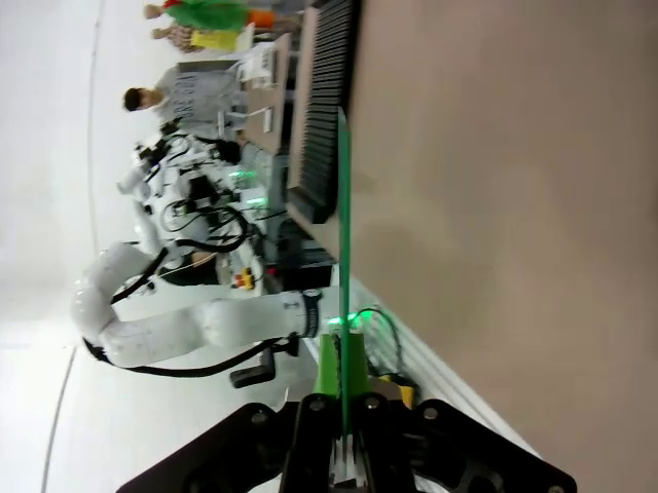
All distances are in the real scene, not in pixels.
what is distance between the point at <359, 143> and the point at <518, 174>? 346 mm
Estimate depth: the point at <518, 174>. 311 mm
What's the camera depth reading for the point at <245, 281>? 2143 mm
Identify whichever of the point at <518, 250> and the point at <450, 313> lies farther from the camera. the point at <450, 313>
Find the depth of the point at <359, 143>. 611 mm
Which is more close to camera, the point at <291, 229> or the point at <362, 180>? the point at <362, 180>
